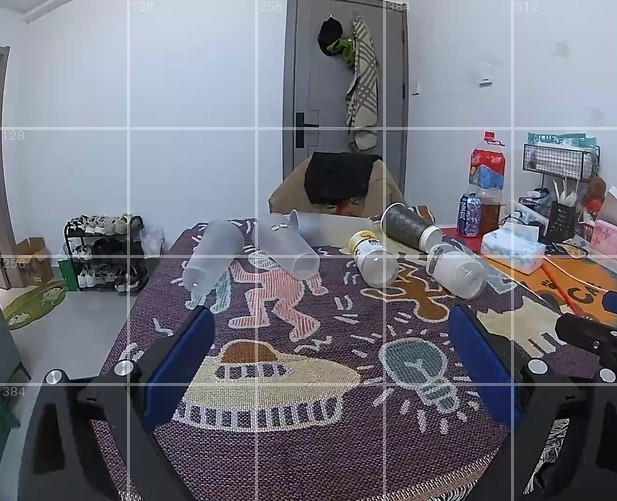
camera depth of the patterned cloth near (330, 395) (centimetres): 27.9
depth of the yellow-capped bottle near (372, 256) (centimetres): 47.3
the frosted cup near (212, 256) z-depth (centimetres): 49.0
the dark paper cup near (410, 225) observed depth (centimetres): 62.8
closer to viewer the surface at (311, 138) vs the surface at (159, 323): surface at (159, 323)
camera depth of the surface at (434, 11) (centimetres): 123.8
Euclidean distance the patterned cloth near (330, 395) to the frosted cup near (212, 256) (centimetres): 31.6
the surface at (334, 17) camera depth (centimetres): 152.4
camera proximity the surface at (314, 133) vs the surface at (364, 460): surface at (364, 460)
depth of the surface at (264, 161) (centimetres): 186.9
